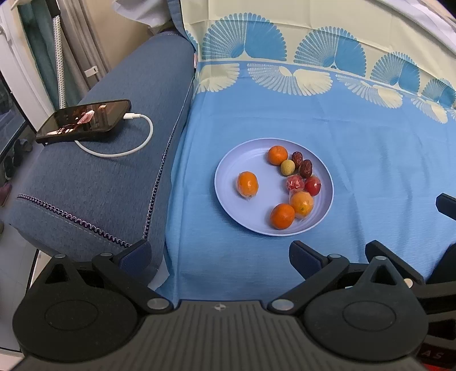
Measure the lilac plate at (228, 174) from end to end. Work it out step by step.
True size ≈ 20.0 cm
Edge pixels: (215, 172), (332, 202)
Size in the image = √((332 - 215)² + (202 - 172)²) = 121 px
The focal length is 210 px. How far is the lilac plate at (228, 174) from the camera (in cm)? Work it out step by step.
Depth = focal length × true size / size in the image = 210 × 20.0 / 121 = 34.7 cm
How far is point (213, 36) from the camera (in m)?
0.518
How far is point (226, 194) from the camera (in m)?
0.346
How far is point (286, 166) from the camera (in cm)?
35.5
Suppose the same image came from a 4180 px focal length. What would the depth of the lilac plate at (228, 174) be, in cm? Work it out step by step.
Depth = focal length × true size / size in the image = 4180 × 20.0 / 121 = 690.9 cm
